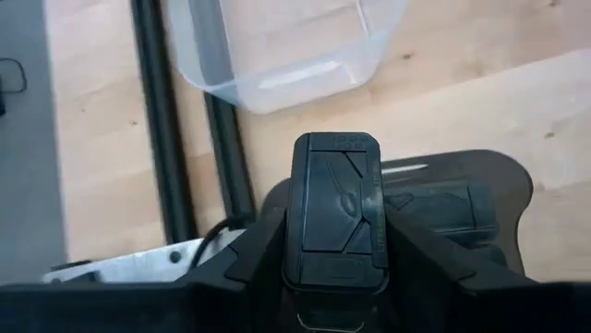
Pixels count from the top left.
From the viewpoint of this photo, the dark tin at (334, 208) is 8.7 centimeters away.
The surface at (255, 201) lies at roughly 24.9 centimeters from the camera.
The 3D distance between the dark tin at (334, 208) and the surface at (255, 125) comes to 18.3 centimeters.
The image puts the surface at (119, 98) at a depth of 28.3 centimeters.
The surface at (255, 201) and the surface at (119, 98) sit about 16.8 centimeters from each other.
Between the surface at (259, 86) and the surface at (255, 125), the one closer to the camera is the surface at (259, 86).
